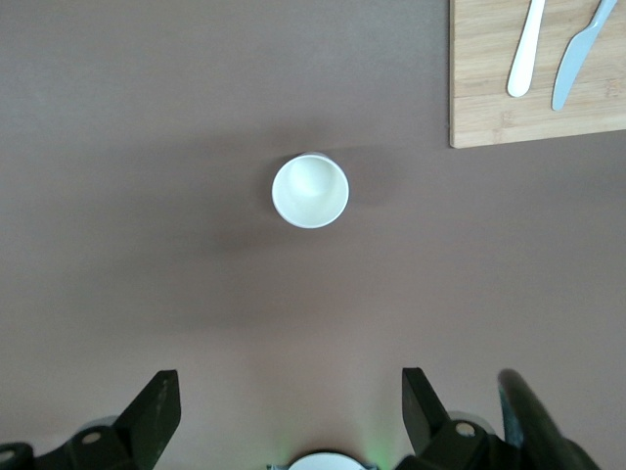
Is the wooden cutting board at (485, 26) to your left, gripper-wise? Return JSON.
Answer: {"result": false}
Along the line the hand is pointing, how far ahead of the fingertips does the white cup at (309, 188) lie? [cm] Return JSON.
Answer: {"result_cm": 29.7}
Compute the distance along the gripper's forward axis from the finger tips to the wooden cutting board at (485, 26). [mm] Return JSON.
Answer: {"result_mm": 249}
